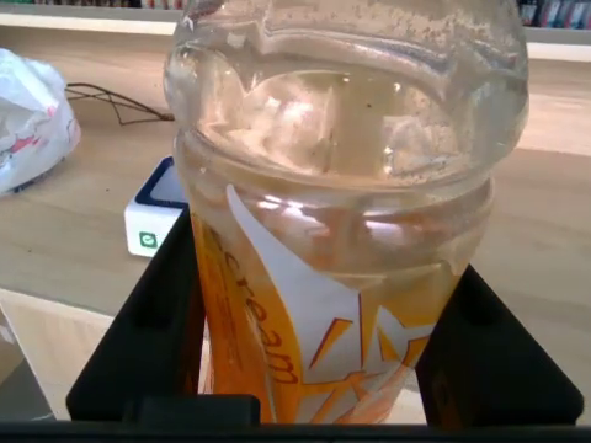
Looking at this photo, is the surface at (42, 167) or the surface at (160, 30) farther from where the picture was taken?

The surface at (160, 30).

Looking at this photo, is the surface at (111, 154) or the surface at (88, 299) farther from where the picture was taken?

The surface at (111, 154).

Looking at this photo, is the surface at (112, 203) or the surface at (576, 289) farther from where the picture was taken?

The surface at (112, 203).

What's the depth to the surface at (557, 149), in inches?

25.0 inches.

